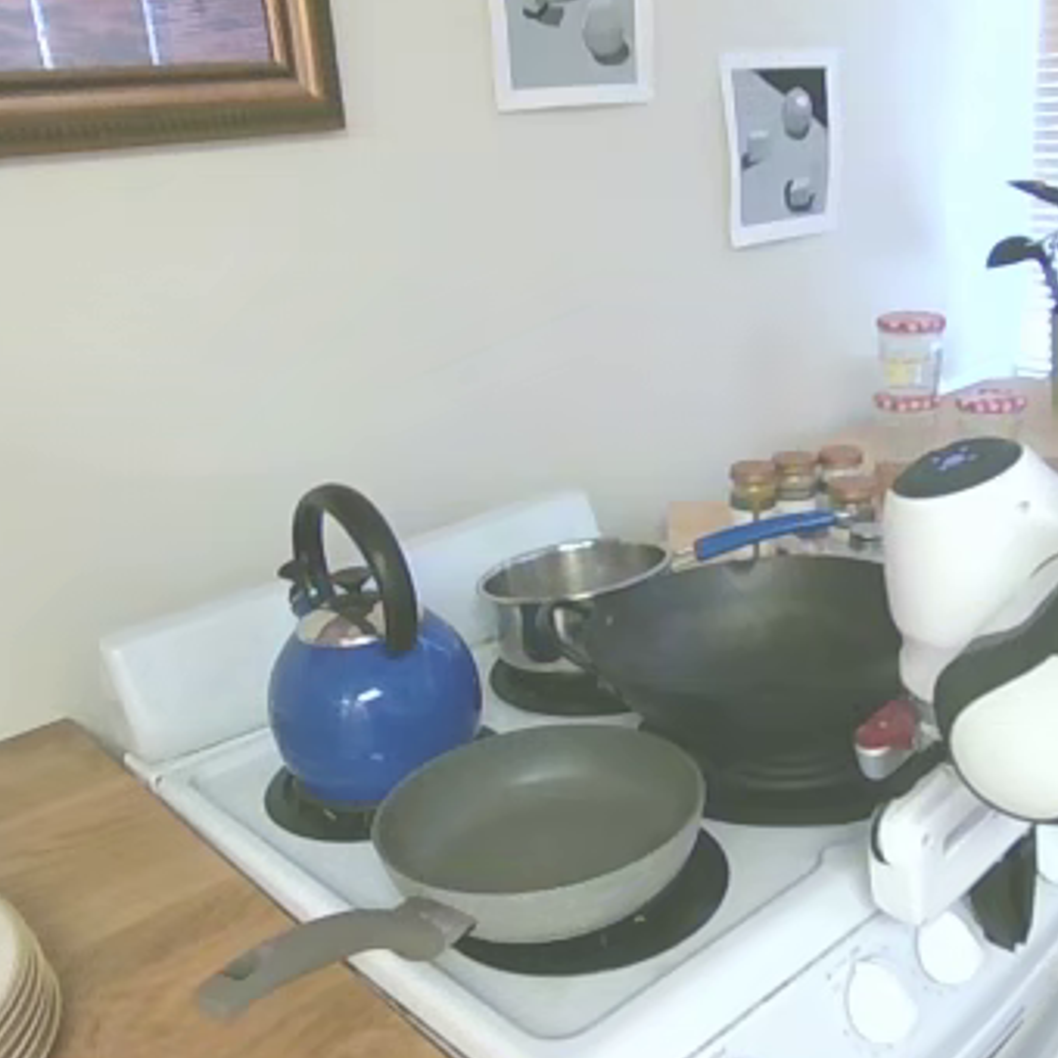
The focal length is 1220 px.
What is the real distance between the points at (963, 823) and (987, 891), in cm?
8.9
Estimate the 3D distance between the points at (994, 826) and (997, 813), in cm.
0.8
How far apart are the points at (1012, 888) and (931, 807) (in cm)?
13.3
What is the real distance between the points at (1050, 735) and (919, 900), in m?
0.197
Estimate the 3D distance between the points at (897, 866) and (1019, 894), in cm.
14.0
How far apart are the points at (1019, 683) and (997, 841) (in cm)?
23.0
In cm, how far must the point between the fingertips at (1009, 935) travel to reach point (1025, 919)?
2.1
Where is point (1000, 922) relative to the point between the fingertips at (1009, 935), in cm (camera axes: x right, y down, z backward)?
-1.4, -1.4, 2.3
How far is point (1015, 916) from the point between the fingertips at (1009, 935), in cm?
3.1
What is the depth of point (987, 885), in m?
0.752
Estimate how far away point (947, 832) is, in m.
0.687
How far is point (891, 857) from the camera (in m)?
0.678
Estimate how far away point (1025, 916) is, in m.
0.779
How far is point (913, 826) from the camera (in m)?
0.666
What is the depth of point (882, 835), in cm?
66.9
